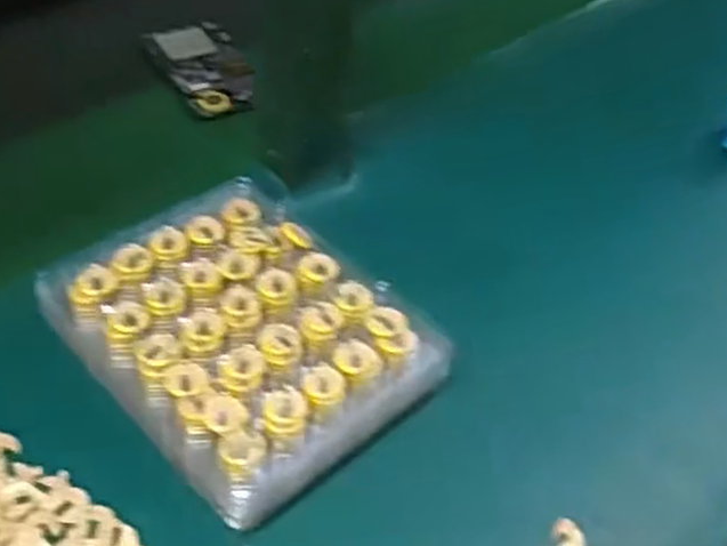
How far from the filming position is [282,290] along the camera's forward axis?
0.472 m

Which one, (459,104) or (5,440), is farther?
(459,104)

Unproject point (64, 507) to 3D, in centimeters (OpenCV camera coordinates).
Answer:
(-13.9, 10.9, 40.8)

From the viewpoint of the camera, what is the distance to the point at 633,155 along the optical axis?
714 millimetres

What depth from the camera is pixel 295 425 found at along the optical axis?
413mm

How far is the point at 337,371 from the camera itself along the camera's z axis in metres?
0.435

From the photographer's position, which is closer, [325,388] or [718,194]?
[325,388]

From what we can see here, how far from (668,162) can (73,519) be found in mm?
516

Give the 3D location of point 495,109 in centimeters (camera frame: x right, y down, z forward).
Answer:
(10.9, -13.6, 74.6)

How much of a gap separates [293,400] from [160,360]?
0.069m

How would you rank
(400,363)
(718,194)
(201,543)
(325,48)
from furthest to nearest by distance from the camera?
1. (325,48)
2. (718,194)
3. (400,363)
4. (201,543)

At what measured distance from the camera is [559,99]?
2.423 feet

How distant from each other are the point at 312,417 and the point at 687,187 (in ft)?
1.333

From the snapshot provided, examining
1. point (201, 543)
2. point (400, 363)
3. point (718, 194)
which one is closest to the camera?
point (201, 543)

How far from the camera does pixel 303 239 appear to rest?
504 millimetres

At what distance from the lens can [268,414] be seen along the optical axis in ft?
1.358

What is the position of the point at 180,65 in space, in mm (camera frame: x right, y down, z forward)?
(-145, -164, 697)

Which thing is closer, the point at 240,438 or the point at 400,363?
the point at 240,438

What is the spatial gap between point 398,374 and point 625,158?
35.3 centimetres

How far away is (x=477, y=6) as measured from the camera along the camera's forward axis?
1208mm

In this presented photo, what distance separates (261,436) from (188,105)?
0.336m

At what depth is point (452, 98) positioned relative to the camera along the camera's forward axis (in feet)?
2.467

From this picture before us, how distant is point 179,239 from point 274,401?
0.123 m
